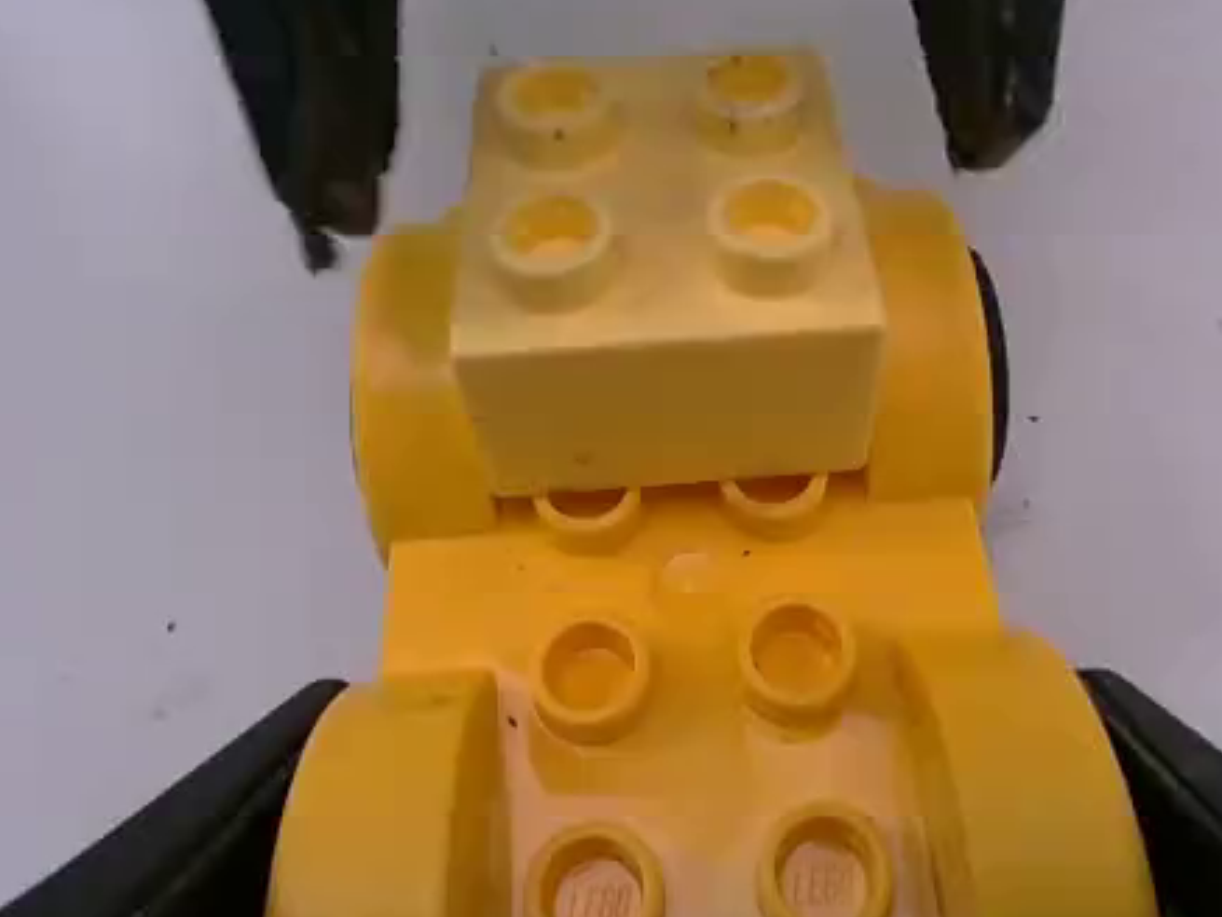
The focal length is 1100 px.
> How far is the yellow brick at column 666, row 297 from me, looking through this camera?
Approx. 81 millimeters
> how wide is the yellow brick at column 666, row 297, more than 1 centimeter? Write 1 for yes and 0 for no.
1
